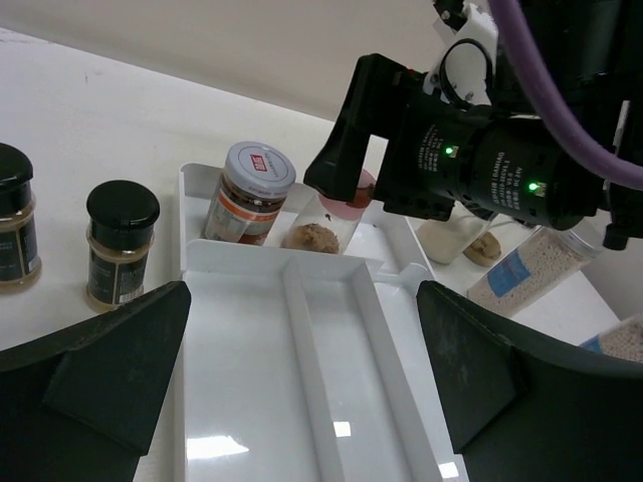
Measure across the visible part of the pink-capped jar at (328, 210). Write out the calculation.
Physical size: about 5.1 cm
Endpoints: (310, 201), (357, 226)
Size in the image = sqrt((357 - 310)^2 + (226 - 201)^2) = 53 px
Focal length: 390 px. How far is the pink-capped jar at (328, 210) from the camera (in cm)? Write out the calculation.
Depth = focal length * physical size / size in the image = 390 * 5.1 / 53 = 37.5 cm
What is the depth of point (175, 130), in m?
0.474
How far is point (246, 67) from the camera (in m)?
0.596
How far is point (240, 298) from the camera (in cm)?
35.0
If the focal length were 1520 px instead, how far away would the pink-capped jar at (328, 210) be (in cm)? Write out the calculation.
Depth = focal length * physical size / size in the image = 1520 * 5.1 / 53 = 146.3 cm
